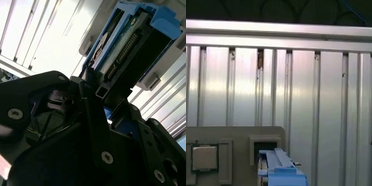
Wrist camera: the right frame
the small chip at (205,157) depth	36.0 centimetres.
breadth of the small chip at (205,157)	3.2 centimetres.
